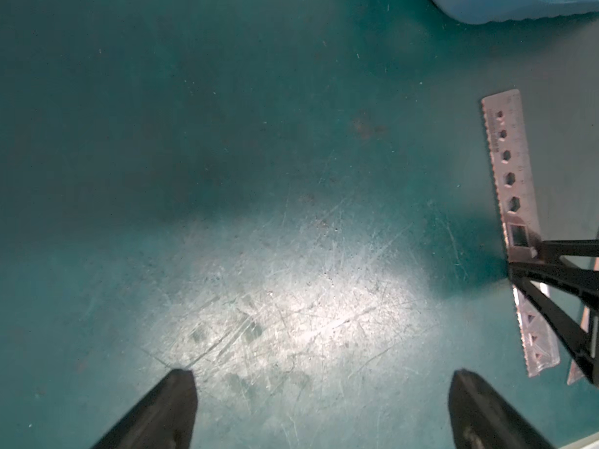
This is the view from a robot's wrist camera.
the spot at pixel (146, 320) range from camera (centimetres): 18.1
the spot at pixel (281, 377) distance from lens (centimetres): 20.3
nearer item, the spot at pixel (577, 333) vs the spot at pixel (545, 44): spot at pixel (577, 333)
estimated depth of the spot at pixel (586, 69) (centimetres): 23.8
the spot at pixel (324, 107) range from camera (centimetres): 19.0
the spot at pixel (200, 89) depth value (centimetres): 17.3
